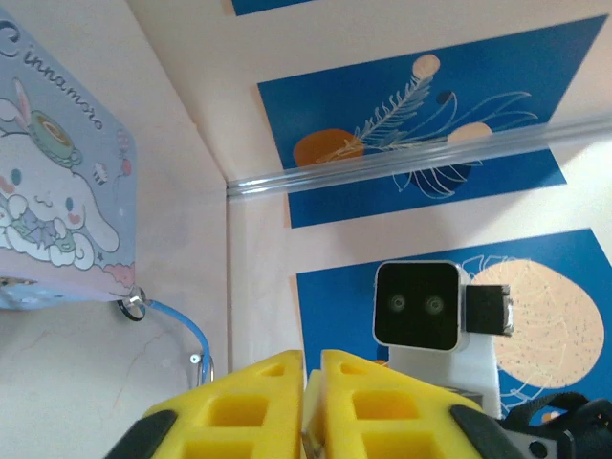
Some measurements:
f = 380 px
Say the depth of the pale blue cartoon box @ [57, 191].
19.8 centimetres
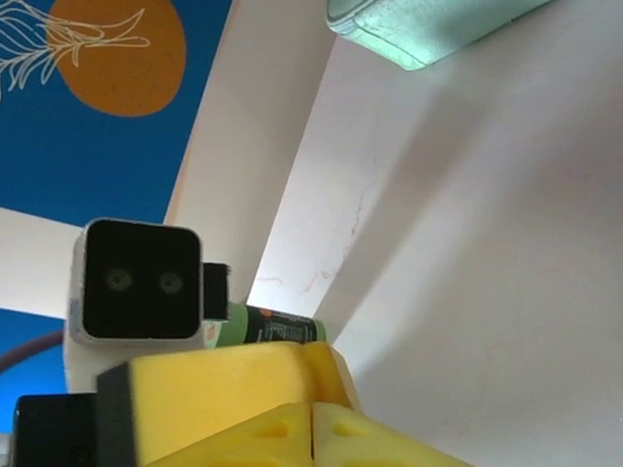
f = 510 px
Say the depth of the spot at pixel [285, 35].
68.2 centimetres
